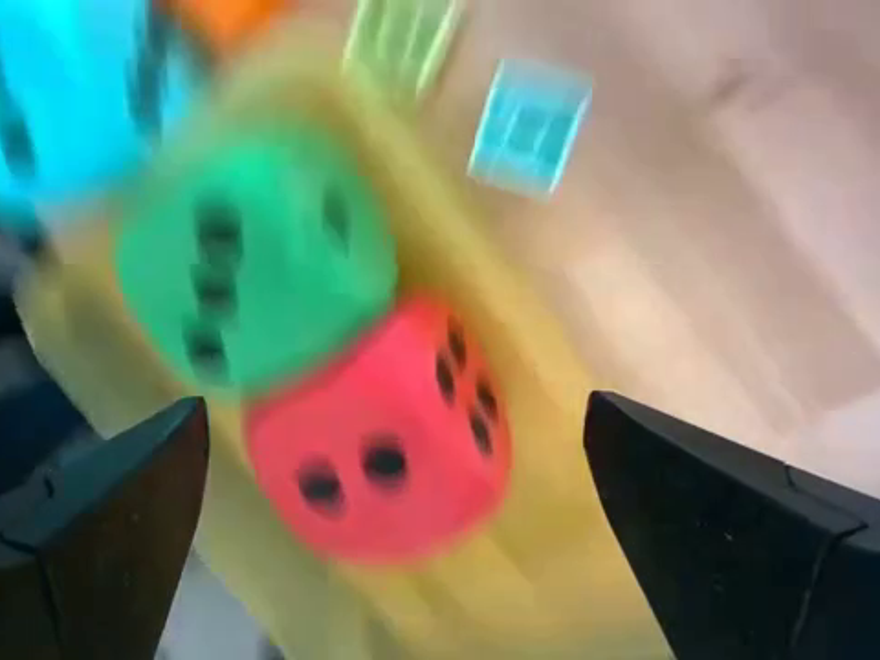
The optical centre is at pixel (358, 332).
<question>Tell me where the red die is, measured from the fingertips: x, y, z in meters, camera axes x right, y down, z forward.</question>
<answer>(-0.002, 0.019, 0.092)</answer>
